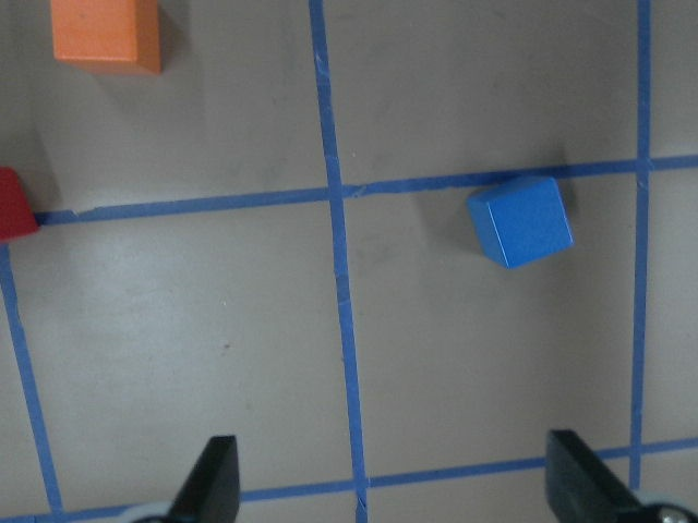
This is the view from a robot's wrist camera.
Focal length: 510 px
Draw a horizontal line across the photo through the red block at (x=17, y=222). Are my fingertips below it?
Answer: Yes.
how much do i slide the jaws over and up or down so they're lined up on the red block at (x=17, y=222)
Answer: Left: 24.1 centimetres, up: 6.3 centimetres.
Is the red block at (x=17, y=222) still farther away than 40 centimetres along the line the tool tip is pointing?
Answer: No.
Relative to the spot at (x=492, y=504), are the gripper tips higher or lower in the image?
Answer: Higher.
